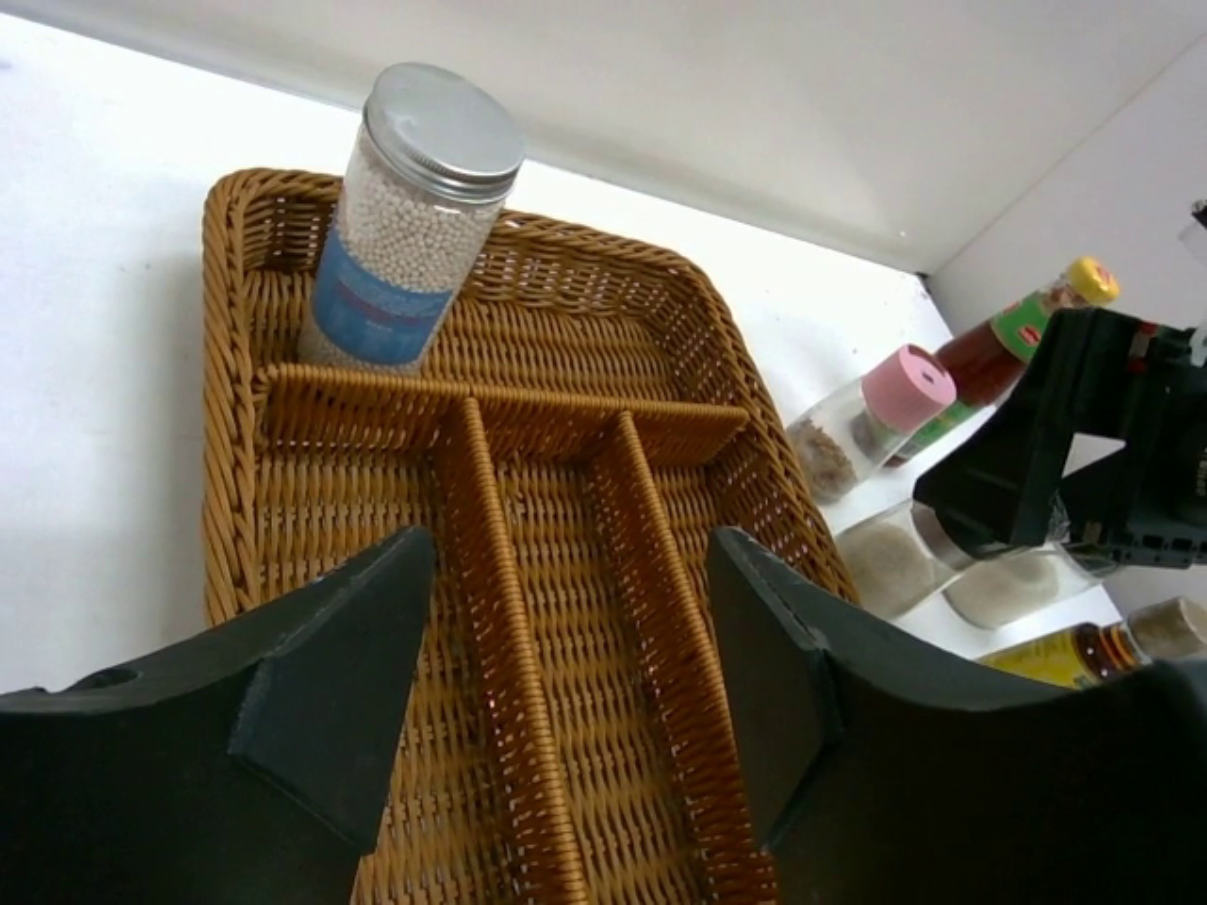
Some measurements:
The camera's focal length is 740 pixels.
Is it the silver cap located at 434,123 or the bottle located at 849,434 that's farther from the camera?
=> That would be the bottle.
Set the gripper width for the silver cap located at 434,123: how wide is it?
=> roughly 0.056 meters
